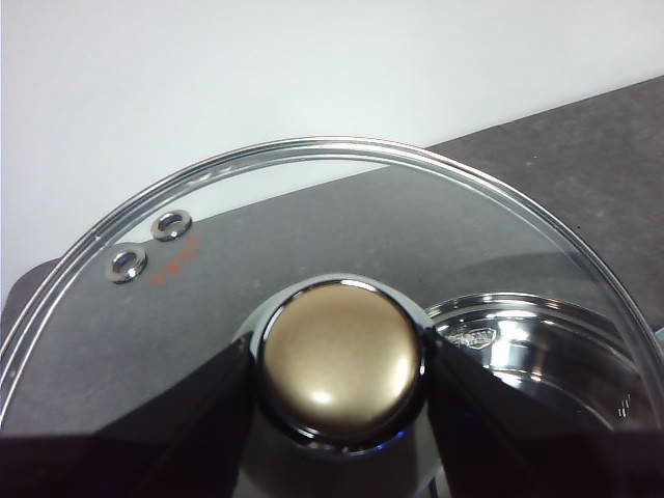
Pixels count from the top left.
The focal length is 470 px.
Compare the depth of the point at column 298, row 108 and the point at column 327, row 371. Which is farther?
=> the point at column 298, row 108
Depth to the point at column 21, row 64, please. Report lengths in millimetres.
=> 609 millimetres
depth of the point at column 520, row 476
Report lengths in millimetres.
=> 73 millimetres
